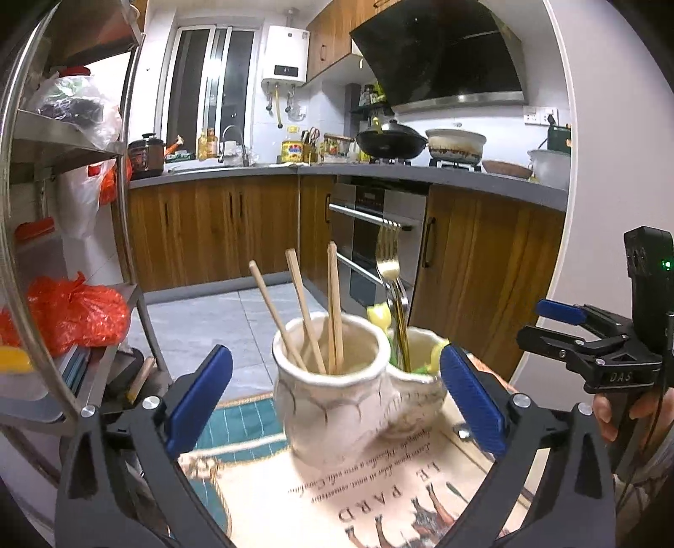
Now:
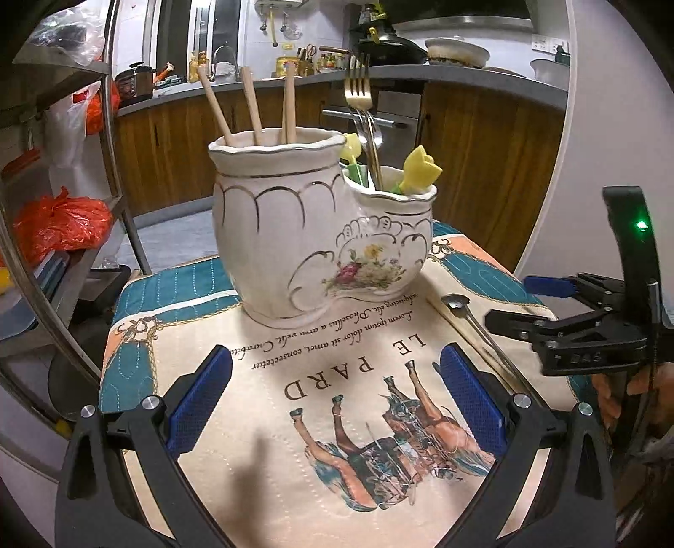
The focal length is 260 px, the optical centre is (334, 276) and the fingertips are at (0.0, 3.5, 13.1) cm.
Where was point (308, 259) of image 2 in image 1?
[360, 438]
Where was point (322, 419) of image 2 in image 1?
[368, 532]
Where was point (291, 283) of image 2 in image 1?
[346, 452]
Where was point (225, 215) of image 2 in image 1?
[296, 412]
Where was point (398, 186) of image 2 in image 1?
[426, 368]
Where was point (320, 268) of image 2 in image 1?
[366, 438]
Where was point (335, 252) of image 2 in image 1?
[378, 428]
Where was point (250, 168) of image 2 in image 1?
[322, 391]
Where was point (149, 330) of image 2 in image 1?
[210, 468]
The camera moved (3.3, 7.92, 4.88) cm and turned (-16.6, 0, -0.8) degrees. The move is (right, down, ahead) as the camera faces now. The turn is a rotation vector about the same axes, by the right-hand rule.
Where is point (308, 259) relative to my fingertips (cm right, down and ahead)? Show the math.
Same point in image 1: (360, 438)
Lens distortion: too large to triangulate
Depth by eye ≈ 14.8 cm
Right of the camera = (x - centre x) · depth / focal length = (308 - 334) · 14.8 / 260 = -1.5 cm
Down from the camera = (y - centre y) · depth / focal length = (259 - 276) · 14.8 / 260 = -1.0 cm
From the fingertips = (right, down, depth) - fingertips = (-1.5, -1.0, 14.8) - (0.0, 3.5, 13.1) = (-1.5, -4.5, 1.7) cm
Between the fingers? no
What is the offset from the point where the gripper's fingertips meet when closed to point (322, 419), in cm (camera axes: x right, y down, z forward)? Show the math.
Same point in image 1: (368, 532)
Lens distortion: too large to triangulate
Depth by eye ≈ 13.8 cm
Right of the camera ≈ -0.7 cm
Down from the camera ≈ 8.5 cm
From the fingertips = (right, down, depth) - fingertips = (-0.7, 8.5, 13.8) - (0.0, 3.5, 13.1) = (-0.7, 5.0, 0.7) cm
Between the fingers? no
